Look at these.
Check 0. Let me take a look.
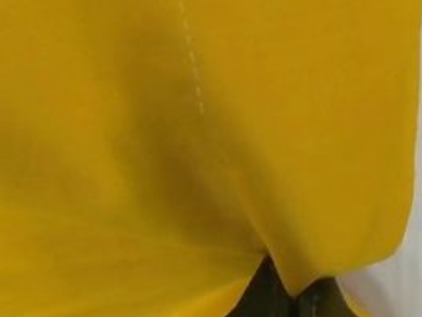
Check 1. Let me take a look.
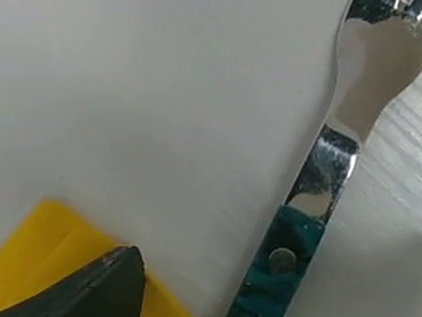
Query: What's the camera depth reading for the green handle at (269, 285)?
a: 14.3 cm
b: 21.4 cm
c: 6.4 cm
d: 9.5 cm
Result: a
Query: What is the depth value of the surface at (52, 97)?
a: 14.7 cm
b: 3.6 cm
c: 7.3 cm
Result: a
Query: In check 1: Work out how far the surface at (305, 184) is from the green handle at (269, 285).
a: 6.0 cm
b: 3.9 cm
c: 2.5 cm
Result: c
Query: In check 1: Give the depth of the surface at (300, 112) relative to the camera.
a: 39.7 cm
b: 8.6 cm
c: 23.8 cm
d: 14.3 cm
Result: d
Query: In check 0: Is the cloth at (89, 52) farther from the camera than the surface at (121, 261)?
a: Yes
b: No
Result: b
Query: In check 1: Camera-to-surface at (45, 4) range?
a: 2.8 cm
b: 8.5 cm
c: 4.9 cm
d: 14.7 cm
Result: d
